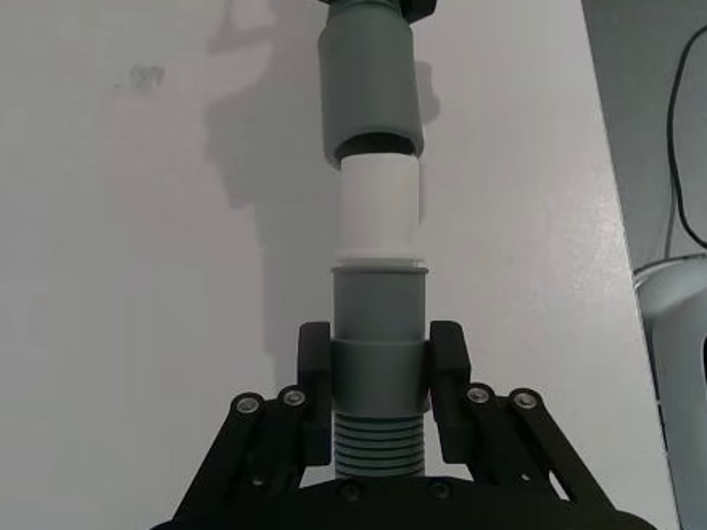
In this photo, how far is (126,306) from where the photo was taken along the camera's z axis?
0.267m

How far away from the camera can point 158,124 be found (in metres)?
0.304

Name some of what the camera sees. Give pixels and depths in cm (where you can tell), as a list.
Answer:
- black cable [670,126]
- spigot [379,203]: 17.0 cm

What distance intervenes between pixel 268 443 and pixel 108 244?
0.172 m

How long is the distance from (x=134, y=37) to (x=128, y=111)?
0.146ft

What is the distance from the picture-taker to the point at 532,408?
0.147 metres

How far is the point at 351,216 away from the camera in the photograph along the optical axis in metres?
0.172

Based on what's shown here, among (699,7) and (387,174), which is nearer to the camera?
(387,174)

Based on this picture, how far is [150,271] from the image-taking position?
27.3 centimetres

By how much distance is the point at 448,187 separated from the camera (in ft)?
0.848

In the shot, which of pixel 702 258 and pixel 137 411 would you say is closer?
pixel 137 411

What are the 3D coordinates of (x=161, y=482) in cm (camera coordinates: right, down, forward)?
(-7.2, 8.2, 23.7)

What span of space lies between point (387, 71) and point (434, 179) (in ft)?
0.290

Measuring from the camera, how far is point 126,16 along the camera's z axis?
1.080 ft

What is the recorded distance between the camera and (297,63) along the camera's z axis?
30.6 cm

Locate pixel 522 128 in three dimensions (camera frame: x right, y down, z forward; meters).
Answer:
(0.069, -0.056, 0.260)

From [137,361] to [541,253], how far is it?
167 millimetres

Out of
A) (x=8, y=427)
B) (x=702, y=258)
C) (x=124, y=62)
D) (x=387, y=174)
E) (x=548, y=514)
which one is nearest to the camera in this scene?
(x=548, y=514)
